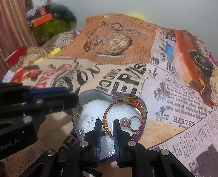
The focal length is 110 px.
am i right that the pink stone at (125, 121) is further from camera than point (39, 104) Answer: yes
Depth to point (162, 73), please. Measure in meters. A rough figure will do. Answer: Close to 0.29 meters.
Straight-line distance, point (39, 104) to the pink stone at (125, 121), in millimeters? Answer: Approximately 100 millimeters.
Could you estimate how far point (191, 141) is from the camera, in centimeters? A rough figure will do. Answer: The depth is 12 centimeters.
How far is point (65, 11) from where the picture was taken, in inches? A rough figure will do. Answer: I'd estimate 44 inches.
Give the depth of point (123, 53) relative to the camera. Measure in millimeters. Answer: Close to 395 millimeters.
